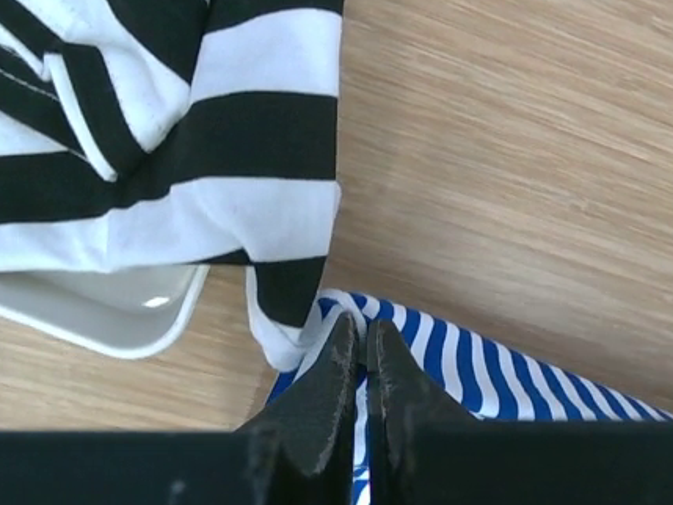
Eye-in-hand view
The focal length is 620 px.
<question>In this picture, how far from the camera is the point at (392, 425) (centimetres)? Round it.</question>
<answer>8</answer>
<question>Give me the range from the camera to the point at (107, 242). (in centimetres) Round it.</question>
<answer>17</answer>
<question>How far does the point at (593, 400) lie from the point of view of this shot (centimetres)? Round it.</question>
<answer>19</answer>
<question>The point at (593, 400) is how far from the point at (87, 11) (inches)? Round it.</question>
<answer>7</answer>
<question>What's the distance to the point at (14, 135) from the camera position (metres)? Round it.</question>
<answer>0.17</answer>
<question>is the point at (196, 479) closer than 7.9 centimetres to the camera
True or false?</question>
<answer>True.</answer>
